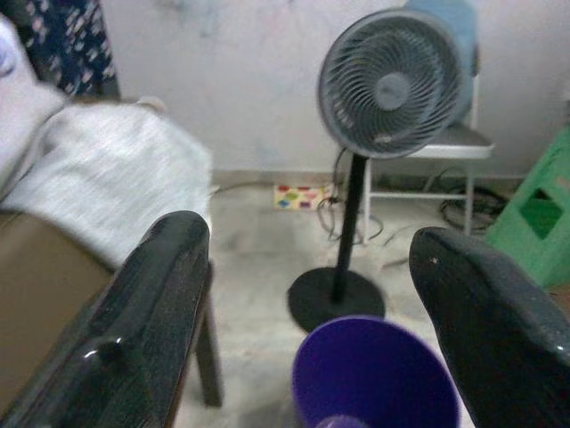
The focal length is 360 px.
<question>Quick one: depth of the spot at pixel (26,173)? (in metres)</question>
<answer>Roughly 0.254 m from the viewpoint.</answer>
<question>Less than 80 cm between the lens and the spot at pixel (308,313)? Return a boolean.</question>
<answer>false</answer>
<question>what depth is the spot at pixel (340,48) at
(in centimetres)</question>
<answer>Maybe 63.6 cm.</answer>
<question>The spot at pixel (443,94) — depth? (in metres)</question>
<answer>It's 0.665 m away.</answer>
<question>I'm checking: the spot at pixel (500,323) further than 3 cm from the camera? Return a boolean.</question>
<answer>true</answer>
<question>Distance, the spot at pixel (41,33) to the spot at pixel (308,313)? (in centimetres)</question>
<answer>It comes to 95.7 cm.</answer>
